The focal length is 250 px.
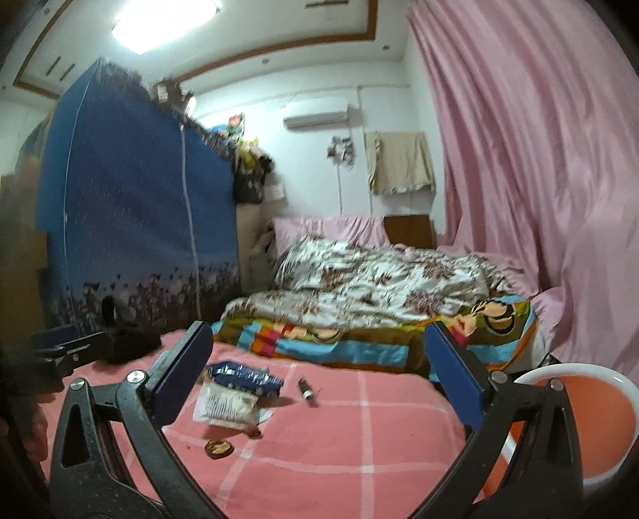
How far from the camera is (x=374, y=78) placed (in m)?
2.60

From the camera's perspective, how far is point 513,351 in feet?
1.60

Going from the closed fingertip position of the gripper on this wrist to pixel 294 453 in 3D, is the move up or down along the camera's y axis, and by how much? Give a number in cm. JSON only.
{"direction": "down", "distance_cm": 14.7}

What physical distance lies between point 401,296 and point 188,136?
157.4 centimetres

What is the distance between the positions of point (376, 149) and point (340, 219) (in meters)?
0.90

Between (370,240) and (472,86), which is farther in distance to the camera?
(370,240)

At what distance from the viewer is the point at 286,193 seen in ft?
9.25

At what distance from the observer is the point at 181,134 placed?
4.155ft

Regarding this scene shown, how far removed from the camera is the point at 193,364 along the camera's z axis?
9.1 cm

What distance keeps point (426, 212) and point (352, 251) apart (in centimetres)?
161.9

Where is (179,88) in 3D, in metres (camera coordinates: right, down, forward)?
(-0.872, -1.072, 1.144)

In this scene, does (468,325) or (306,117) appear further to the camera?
(306,117)

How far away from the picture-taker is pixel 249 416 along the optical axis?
21.0cm

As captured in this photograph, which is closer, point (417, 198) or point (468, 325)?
point (468, 325)

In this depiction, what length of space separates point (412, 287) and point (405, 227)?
172.5 centimetres

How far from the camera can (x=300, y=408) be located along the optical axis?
243 millimetres

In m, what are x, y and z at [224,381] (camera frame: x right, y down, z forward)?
(-0.113, 0.162, 0.265)

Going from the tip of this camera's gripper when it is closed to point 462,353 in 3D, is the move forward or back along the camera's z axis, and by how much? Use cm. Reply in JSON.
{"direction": "back", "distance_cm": 4.8}

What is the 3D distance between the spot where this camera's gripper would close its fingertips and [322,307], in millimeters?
861

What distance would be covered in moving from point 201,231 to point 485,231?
184.9 cm

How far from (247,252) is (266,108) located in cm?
199.2

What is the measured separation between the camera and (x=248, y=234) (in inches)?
94.11

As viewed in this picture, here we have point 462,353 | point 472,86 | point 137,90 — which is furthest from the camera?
point 472,86

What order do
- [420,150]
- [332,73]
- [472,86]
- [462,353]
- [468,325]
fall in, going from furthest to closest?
1. [332,73]
2. [420,150]
3. [472,86]
4. [468,325]
5. [462,353]

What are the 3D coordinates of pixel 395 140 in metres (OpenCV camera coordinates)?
(0.938, -1.307, 2.498)

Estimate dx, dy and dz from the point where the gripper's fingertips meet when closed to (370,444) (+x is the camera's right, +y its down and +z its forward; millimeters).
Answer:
(52, 145, 48)

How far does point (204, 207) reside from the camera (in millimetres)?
1516
